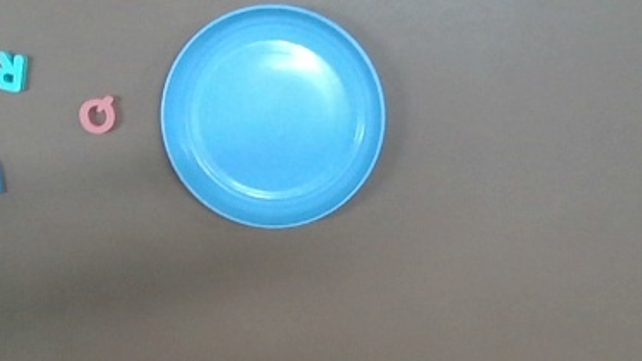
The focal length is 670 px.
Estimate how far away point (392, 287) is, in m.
0.633
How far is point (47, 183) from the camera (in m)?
0.625
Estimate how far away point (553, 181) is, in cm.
61.1
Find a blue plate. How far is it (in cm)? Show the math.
Pixel: (273, 105)
Endpoints: (162, 116), (385, 116)
Size in pixels = 385 - 162 = 223 px
Real size ≈ 19.7 cm
Distance from the camera = focal length * real size / size in pixels = 670 * 19.7 / 223 = 59.2 cm
